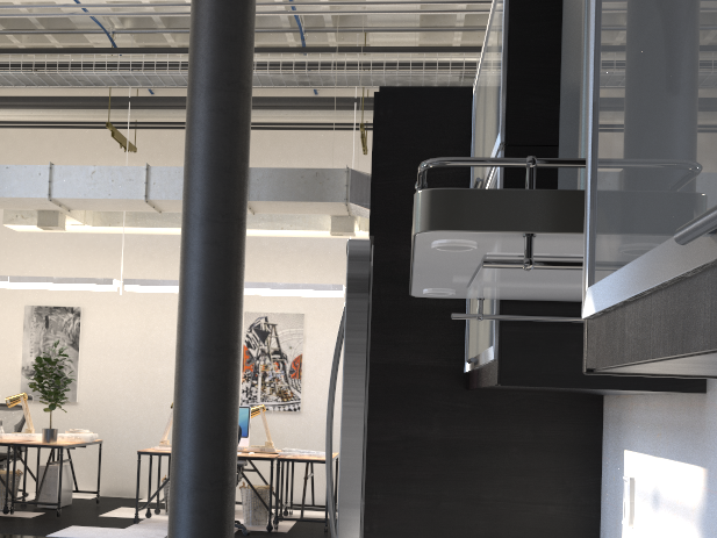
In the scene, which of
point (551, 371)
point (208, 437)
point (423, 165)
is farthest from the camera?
point (208, 437)

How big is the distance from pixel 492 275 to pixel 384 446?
1349 millimetres

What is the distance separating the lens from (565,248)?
123 centimetres

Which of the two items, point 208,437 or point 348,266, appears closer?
point 348,266

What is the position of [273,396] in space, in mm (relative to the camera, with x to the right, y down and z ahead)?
(-1020, 1539, 12315)

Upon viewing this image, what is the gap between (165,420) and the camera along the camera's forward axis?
12.4 m

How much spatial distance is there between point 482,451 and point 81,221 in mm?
8922

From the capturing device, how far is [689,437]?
191cm

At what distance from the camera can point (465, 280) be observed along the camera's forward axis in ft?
5.18

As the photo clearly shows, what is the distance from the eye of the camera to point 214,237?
26.4 ft

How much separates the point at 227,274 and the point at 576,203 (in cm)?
703

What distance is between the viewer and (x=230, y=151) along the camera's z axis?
26.7 ft

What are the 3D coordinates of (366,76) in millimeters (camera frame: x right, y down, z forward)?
(72, -1947, 10683)

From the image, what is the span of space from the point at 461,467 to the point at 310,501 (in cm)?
976

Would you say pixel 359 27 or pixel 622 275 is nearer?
pixel 622 275

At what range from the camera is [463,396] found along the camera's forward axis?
9.02 ft

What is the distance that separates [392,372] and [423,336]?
13cm

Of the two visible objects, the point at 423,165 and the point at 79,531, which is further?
the point at 79,531

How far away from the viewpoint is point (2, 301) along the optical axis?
12.7 m

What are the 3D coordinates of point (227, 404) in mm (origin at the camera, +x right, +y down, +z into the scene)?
(-1023, 1059, 7943)

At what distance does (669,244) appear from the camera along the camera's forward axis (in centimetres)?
65

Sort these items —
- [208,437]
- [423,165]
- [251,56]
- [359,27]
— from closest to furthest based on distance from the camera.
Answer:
1. [423,165]
2. [208,437]
3. [251,56]
4. [359,27]

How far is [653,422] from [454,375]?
2.21 ft
